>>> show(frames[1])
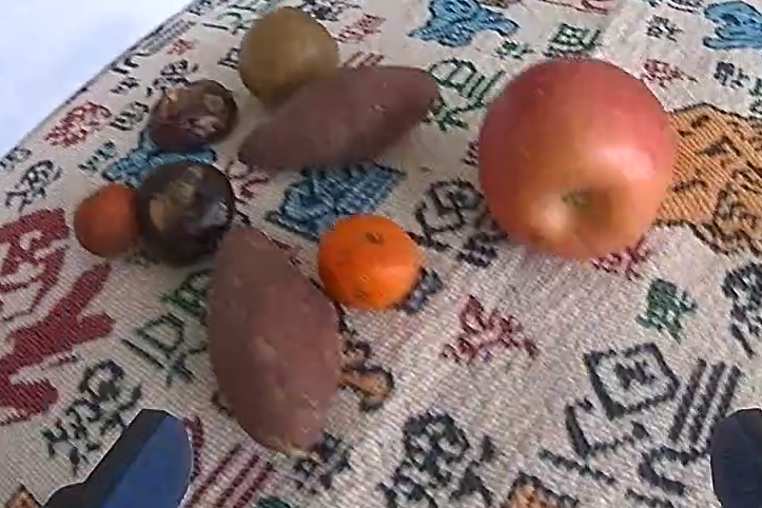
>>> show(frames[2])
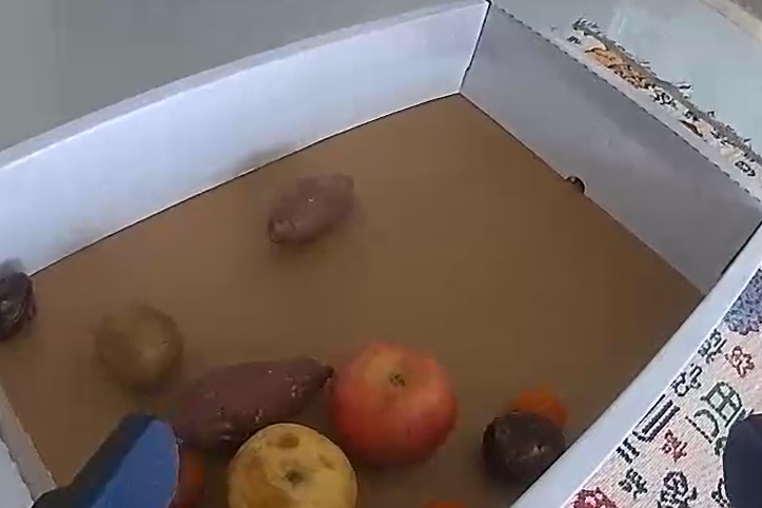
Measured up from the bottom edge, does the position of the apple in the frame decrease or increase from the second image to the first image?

increase

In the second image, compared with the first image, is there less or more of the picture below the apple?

less

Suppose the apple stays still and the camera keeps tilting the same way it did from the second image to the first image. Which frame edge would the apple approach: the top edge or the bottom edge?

the top edge

